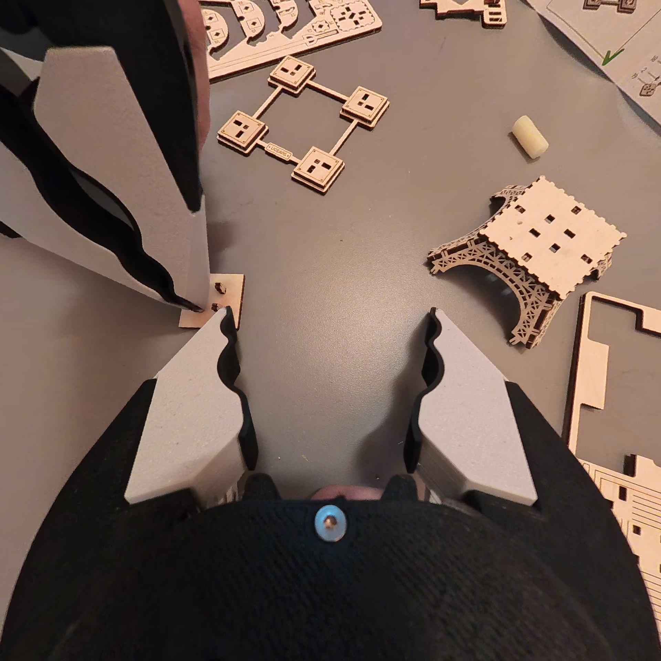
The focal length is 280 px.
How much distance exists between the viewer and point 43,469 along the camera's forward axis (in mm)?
135

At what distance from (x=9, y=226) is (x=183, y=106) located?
7.1 centimetres

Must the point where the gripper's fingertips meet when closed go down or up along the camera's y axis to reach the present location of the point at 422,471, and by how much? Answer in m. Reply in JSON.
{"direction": "down", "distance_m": 0.051}

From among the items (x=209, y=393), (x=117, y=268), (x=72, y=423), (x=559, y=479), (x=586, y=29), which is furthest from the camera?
(x=586, y=29)

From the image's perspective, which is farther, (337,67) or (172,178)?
(337,67)

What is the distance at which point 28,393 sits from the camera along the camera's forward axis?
14.4 cm

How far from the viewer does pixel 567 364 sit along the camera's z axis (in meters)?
0.14

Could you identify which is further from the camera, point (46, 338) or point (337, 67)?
point (337, 67)

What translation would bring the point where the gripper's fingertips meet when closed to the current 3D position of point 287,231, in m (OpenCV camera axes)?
(-0.025, -0.045, 0.013)

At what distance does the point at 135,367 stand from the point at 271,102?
0.19 m

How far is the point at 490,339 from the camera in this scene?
14.6 cm

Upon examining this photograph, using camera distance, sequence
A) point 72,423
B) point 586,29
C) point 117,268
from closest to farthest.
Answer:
point 117,268
point 72,423
point 586,29

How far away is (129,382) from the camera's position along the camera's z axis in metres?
0.14

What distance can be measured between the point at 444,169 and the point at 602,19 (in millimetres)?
149

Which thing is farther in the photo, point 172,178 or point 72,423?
point 72,423

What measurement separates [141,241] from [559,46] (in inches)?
11.99

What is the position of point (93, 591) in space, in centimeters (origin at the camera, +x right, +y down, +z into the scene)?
(-3.8, 4.2, 4.5)

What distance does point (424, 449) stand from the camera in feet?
0.23

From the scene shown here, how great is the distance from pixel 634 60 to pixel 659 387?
209 millimetres

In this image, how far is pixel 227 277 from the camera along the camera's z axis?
0.16m

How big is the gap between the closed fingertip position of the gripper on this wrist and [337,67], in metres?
0.18

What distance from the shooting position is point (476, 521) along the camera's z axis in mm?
51

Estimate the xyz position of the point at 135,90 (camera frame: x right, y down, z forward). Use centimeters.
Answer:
(-4.7, -5.7, 6.6)

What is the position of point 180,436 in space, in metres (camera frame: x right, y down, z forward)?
(-0.037, 0.026, 0.069)

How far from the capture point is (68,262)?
163 millimetres

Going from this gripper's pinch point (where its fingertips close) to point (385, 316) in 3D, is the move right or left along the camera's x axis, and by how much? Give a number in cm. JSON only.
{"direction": "right", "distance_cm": 3.0}

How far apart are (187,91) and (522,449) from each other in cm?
11.9
